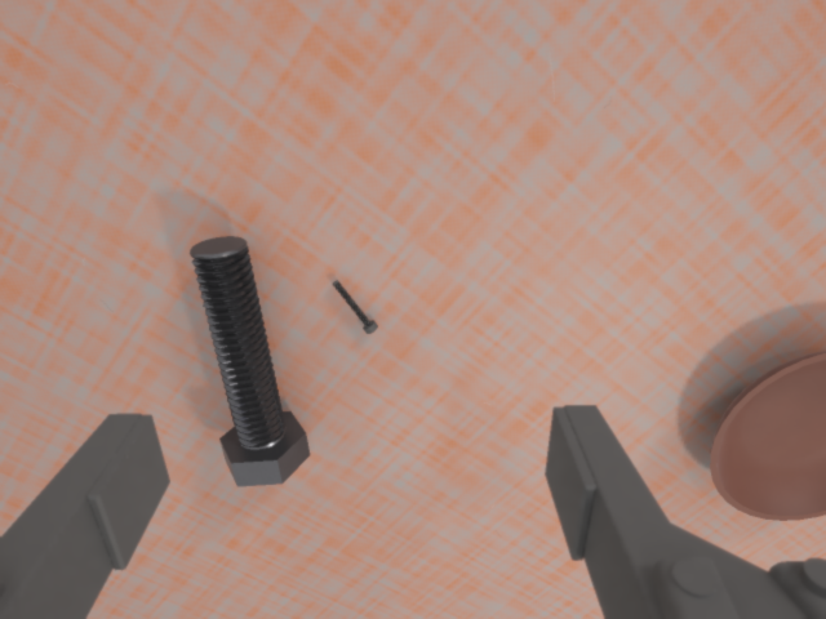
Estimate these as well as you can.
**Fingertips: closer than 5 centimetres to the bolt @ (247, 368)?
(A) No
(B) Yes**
A

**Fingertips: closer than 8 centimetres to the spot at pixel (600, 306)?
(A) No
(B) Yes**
A

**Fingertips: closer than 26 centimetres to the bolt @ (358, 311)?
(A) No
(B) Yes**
B

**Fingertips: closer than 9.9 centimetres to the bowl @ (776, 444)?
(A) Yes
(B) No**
B

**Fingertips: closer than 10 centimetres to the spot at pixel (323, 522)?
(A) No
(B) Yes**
A

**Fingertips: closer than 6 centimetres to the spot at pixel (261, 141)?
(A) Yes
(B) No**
B

